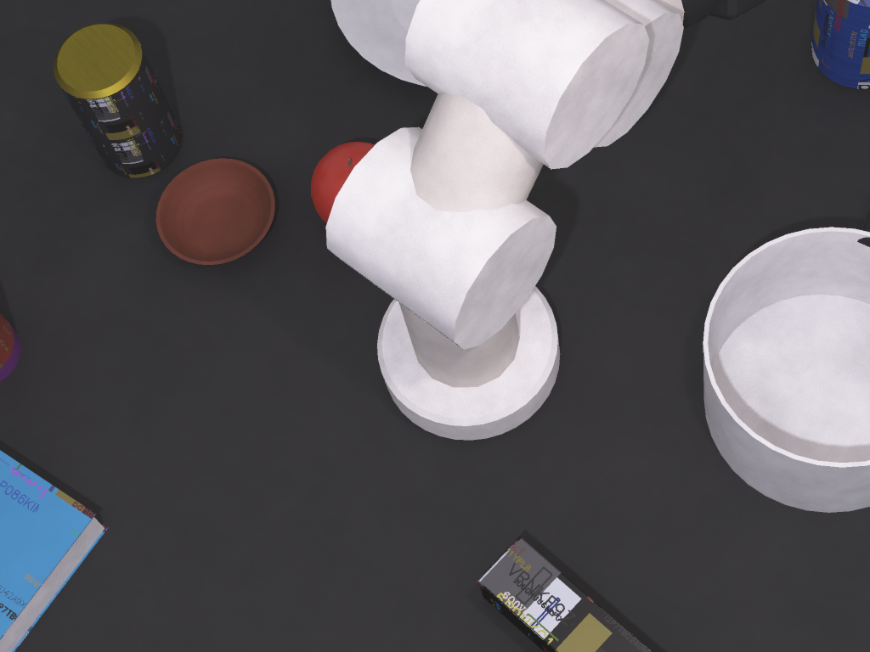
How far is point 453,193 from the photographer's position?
1009 mm

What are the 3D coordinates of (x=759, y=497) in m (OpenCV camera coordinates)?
(0.221, 0.117, 1.162)

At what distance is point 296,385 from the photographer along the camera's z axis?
123.9 centimetres

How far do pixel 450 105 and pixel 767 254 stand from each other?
27.1 centimetres

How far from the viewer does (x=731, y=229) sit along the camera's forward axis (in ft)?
4.102

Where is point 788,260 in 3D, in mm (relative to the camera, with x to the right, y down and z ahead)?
(241, -45, 1164)

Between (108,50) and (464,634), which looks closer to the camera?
(464,634)

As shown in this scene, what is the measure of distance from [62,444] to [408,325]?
0.288 metres

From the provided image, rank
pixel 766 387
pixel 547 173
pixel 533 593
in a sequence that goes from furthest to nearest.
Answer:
pixel 547 173
pixel 766 387
pixel 533 593

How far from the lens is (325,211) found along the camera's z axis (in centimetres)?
124.7

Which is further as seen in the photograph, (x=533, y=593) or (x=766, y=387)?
(x=766, y=387)

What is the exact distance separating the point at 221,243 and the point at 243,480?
0.192m

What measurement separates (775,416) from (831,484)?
0.309 ft

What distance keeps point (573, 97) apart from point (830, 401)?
0.347m

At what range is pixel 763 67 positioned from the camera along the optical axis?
1.305 m

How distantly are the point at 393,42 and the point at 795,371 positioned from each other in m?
0.411

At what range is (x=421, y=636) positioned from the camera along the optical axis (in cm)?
114.9

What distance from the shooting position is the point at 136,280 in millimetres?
1292

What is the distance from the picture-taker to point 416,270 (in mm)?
1019

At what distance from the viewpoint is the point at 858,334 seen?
47.20 inches

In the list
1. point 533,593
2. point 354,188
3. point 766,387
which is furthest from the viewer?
point 766,387

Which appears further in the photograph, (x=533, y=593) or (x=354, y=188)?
(x=533, y=593)

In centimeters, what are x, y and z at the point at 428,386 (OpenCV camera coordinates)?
(-0.4, 4.2, 118.8)
